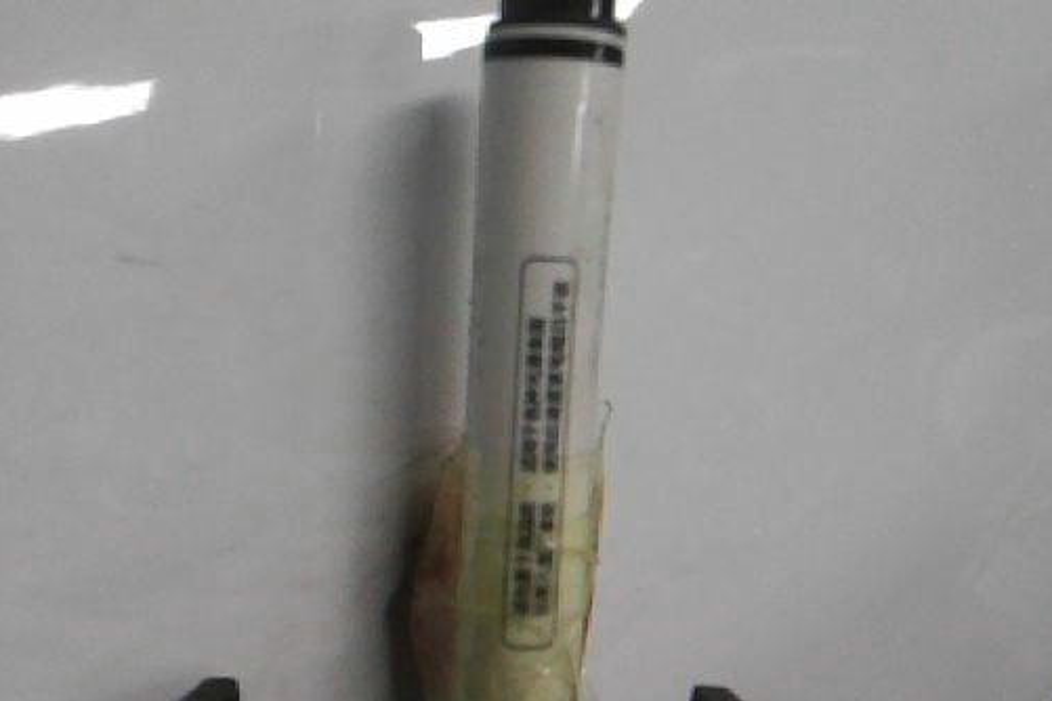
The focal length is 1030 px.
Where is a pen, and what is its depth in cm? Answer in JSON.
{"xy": [555, 51], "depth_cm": 9.6}
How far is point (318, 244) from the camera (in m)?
0.120
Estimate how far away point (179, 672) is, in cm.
12.3
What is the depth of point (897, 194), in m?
0.181
